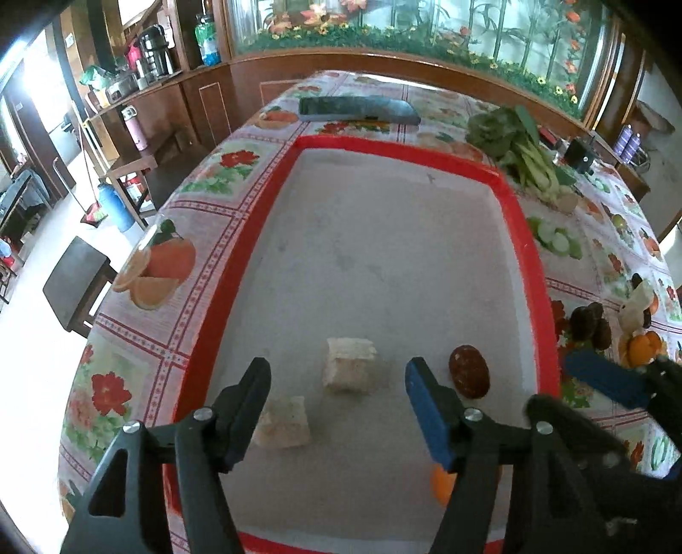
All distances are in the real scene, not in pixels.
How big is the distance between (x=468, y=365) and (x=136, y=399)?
20.4 centimetres

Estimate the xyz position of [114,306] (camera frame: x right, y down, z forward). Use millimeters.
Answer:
(-173, 10, 149)

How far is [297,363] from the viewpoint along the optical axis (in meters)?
0.143

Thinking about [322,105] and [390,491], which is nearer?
[390,491]

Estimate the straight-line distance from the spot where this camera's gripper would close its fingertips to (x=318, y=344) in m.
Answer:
0.021

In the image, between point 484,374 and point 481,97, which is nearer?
point 484,374

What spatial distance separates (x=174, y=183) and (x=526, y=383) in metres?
0.990

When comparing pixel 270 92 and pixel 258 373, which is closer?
pixel 258 373

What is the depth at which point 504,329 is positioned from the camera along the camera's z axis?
0.152 meters

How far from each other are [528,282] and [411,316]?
0.096 meters

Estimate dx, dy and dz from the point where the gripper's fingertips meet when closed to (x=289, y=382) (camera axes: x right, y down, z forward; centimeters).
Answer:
(-2.6, 1.4, 0.7)

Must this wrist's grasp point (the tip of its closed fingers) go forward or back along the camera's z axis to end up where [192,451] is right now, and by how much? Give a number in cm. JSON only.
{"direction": "back", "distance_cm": 7.5}

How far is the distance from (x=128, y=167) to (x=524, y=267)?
4.726 ft

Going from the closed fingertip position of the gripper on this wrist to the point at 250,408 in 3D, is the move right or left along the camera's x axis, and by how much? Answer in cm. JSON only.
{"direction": "left", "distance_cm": 3.1}

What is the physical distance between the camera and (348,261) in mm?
176

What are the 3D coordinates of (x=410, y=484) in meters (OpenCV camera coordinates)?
(0.040, 0.102, 0.110)

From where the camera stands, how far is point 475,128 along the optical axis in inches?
11.12

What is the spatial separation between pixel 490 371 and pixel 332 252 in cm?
13.3

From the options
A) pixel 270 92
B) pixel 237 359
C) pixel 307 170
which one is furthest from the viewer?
pixel 270 92

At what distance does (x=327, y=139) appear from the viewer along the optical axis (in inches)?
8.34

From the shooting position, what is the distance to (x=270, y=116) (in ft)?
0.930

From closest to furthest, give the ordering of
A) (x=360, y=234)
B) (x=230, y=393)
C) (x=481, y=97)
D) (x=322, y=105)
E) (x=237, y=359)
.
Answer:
(x=230, y=393) < (x=237, y=359) < (x=360, y=234) < (x=322, y=105) < (x=481, y=97)

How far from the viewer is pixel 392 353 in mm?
146

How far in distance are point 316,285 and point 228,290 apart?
0.055m

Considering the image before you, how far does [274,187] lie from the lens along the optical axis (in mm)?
187

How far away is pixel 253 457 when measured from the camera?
0.115 m

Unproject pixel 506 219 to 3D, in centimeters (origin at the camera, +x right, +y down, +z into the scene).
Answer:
(15.0, -6.6, 19.1)
